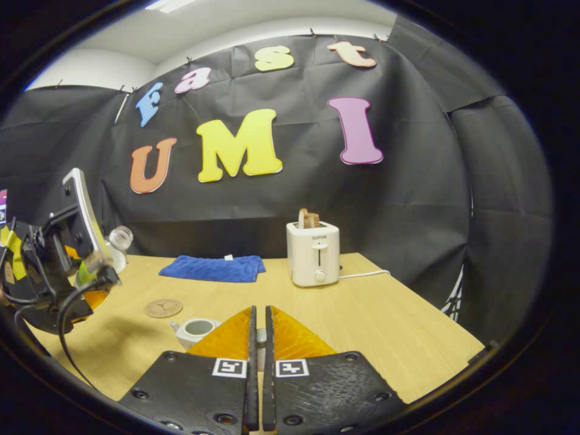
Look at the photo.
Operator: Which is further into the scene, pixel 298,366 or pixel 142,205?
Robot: pixel 142,205
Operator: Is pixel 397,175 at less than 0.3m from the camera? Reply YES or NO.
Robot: NO
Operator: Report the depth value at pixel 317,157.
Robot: 0.679m
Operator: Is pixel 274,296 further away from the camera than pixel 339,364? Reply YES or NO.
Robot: YES
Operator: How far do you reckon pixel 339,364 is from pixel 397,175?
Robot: 0.727m
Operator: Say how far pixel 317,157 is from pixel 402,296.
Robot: 0.558m
